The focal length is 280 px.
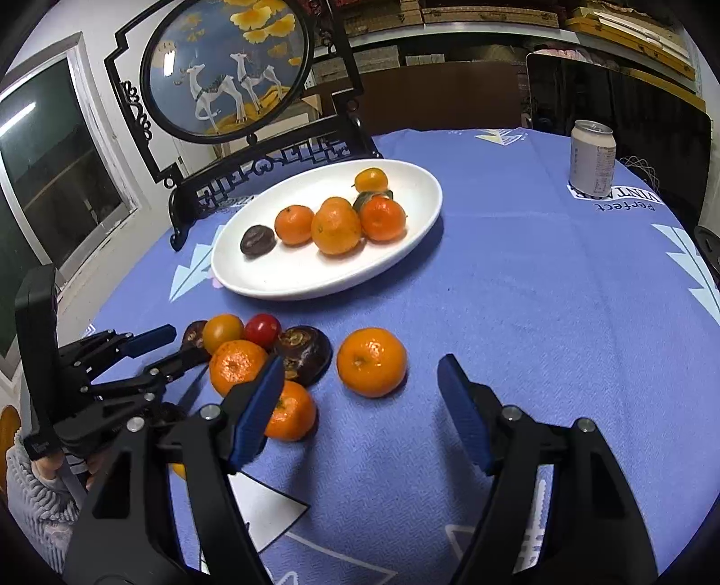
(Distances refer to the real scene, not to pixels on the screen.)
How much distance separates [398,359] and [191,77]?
50.3 centimetres

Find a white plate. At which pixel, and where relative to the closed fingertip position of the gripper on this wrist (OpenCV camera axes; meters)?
(423, 188), offset (0.067, -0.140, 0.149)

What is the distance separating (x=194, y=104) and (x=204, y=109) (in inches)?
0.93

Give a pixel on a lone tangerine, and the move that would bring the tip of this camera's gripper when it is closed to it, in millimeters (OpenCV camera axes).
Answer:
(372,362), offset (5, 4, 13)

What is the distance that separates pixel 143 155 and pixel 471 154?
1.876ft

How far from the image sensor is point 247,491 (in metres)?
0.127

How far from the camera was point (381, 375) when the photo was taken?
14.1 centimetres

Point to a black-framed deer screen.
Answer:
[229,68]

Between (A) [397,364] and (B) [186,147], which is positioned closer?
(A) [397,364]

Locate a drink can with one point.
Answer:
[593, 156]

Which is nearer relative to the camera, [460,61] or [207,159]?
[460,61]

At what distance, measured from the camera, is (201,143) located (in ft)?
1.208

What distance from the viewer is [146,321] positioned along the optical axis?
0.918 ft

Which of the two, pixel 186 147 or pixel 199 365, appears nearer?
pixel 199 365

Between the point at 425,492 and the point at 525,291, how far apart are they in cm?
15.7

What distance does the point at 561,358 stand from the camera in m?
0.139

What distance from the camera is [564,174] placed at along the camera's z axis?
29.1 cm

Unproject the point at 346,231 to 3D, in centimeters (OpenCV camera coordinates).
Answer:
(-1.2, -4.6, 23.1)

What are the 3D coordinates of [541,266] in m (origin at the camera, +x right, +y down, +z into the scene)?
(0.152, -0.016, 0.197)

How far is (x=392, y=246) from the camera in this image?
0.805ft

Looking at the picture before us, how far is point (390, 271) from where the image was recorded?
236 millimetres

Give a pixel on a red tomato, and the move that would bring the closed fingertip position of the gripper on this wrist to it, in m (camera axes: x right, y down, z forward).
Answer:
[263, 328], offset (-0.072, -0.005, 0.062)
